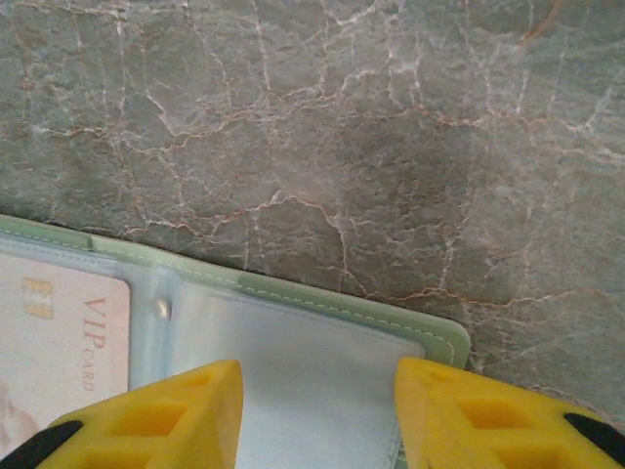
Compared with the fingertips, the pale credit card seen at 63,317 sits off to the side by 7.5 centimeters left.
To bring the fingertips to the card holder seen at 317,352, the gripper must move 0.0 centimeters left, 0.0 centimeters up and 0.8 centimeters forward.
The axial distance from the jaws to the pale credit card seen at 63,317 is 2.0 centimeters.
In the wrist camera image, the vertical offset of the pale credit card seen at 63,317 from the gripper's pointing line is 0.1 centimeters up.
